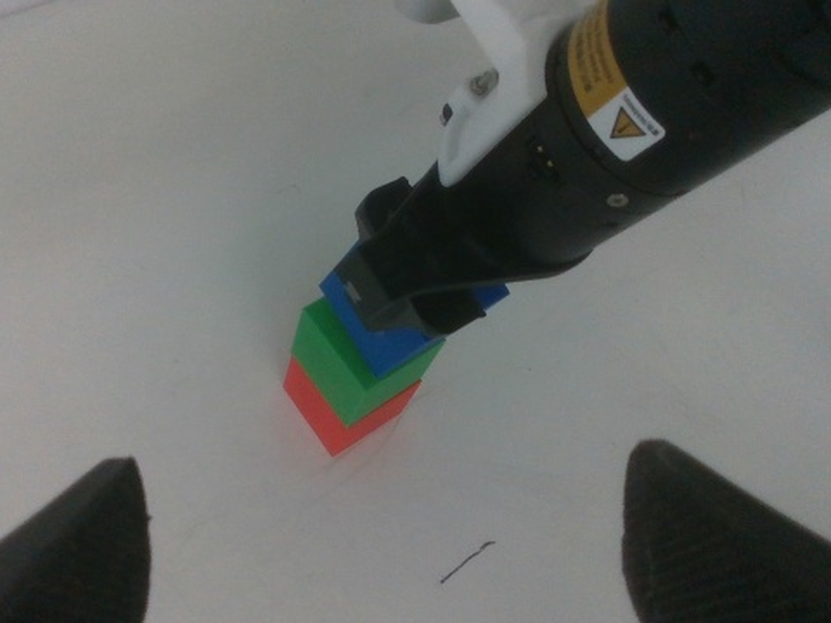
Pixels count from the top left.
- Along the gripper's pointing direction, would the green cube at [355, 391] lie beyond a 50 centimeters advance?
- No.
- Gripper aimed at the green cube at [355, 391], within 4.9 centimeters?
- No.
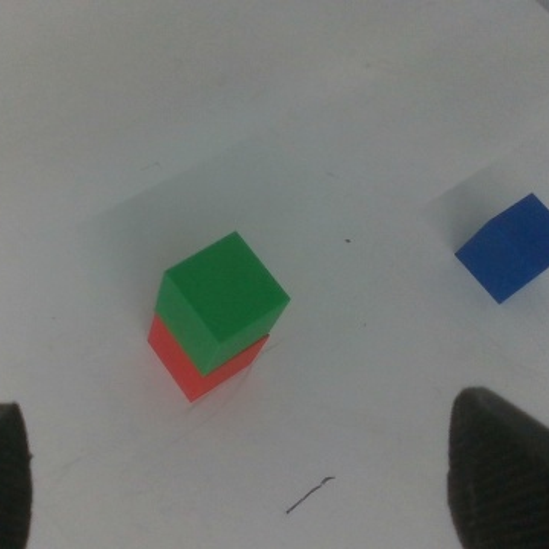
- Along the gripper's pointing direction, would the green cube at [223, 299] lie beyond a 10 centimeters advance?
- Yes.
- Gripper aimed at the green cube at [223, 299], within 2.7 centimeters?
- No.
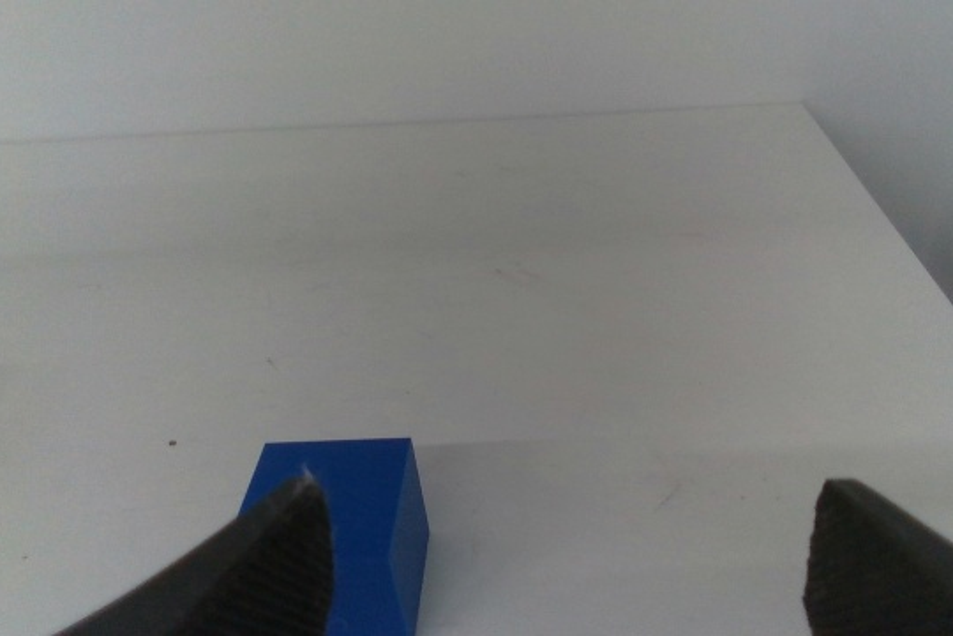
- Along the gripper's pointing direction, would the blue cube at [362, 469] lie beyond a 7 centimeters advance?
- Yes.
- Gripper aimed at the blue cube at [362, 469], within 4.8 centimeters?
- No.
